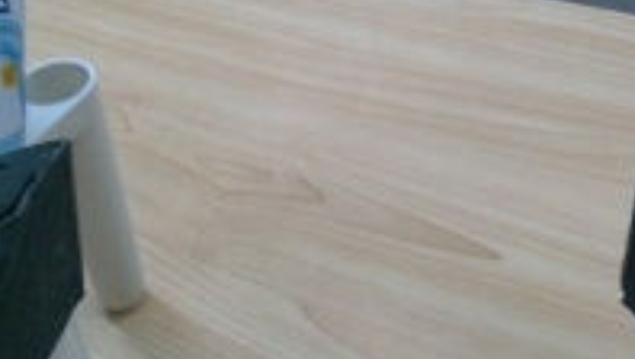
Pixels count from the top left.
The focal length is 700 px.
[INFO] closer one (the surface at (418, 78), the surface at (49, 120)): The surface at (49, 120).
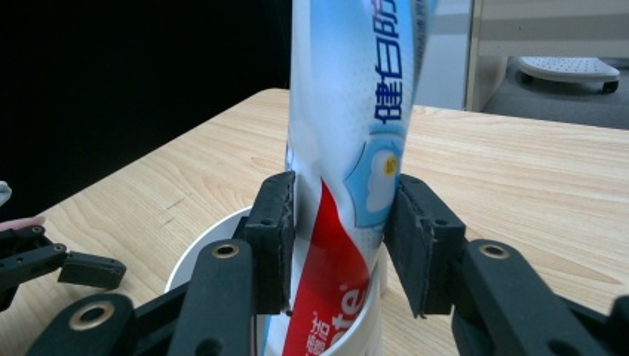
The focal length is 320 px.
[INFO] closer one (the surface at (295, 160), the surface at (475, 175)): The surface at (295, 160).
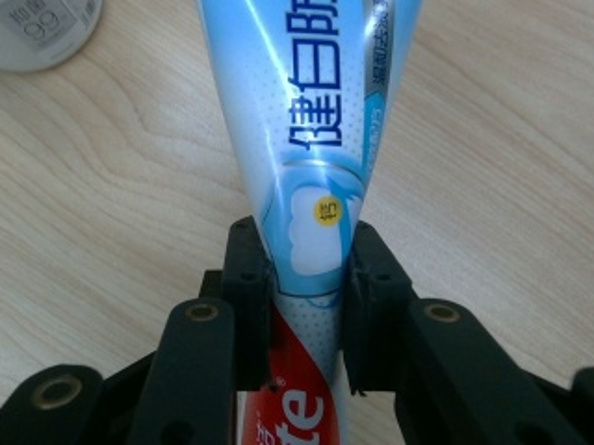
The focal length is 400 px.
[INFO] closer one (the surface at (555, 23), the surface at (210, 342)): The surface at (210, 342).
